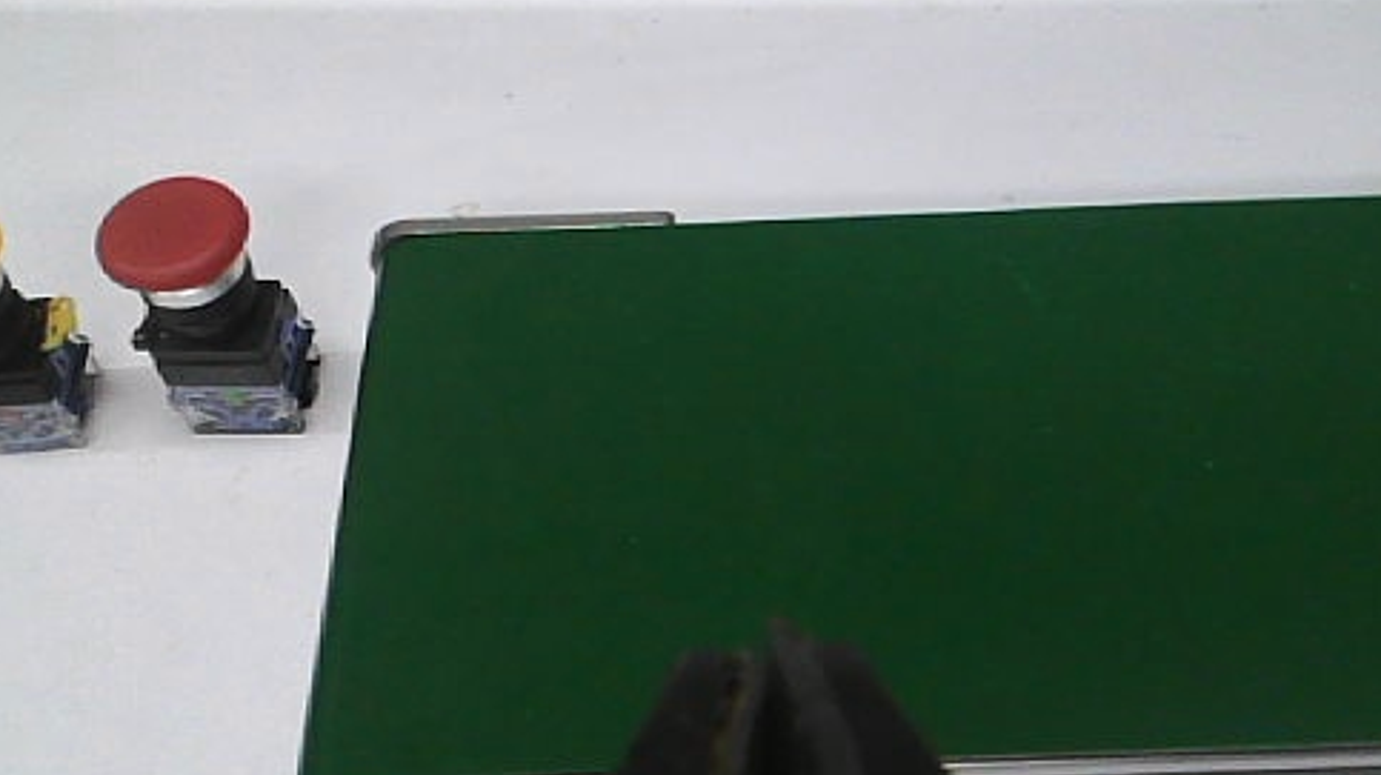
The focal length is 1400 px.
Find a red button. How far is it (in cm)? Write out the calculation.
Location: (172, 235)
Edge pixels: (98, 234), (247, 234)
Size in pixels = 247 - 98 = 149 px
Physical size: about 3.7 cm
Depth = focal length * physical size / size in pixels = 1400 * 3.7 / 149 = 34.8 cm
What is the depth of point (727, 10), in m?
0.522
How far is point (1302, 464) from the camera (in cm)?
32.4
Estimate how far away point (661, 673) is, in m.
0.297
